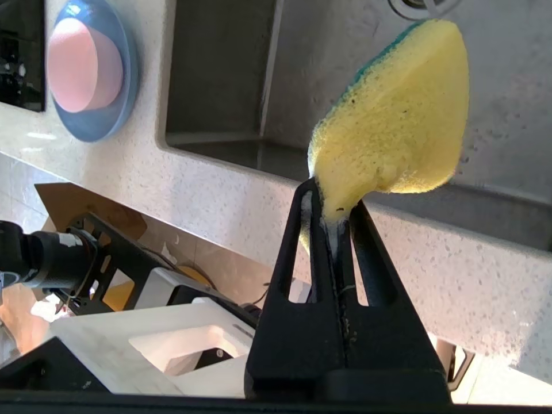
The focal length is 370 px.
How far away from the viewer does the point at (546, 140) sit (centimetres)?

About 43.0 cm

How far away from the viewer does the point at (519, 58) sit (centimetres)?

About 43.4 cm

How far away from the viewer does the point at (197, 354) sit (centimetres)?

About 50.1 cm

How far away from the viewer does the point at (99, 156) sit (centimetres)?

About 58.2 cm

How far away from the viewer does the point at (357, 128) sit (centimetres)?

About 12.2 cm

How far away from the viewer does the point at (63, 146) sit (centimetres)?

About 63.7 cm

